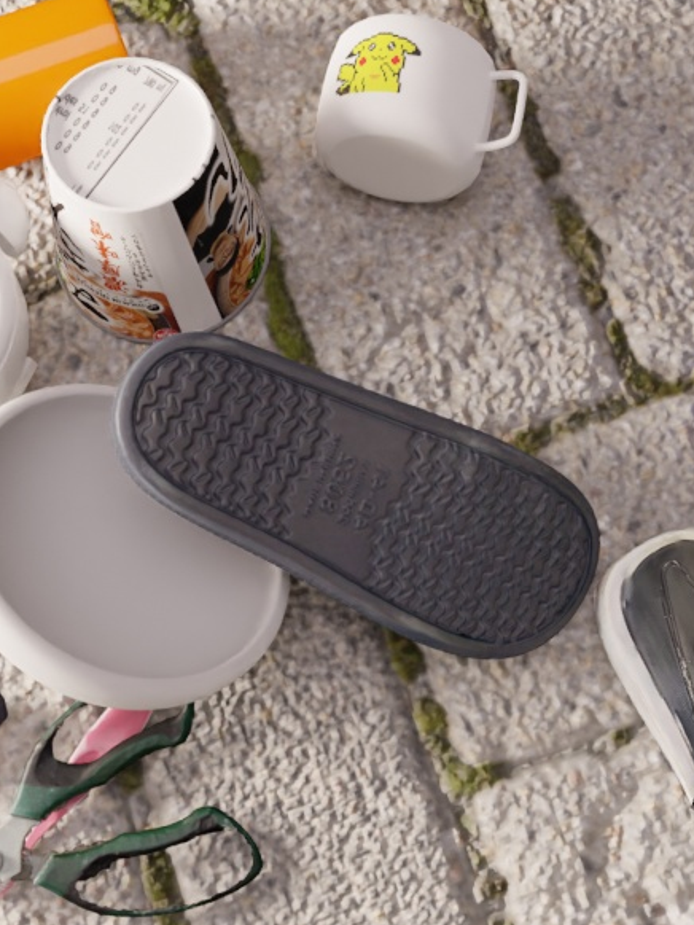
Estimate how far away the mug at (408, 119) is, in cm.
79.4
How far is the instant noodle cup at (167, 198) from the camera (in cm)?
77.3
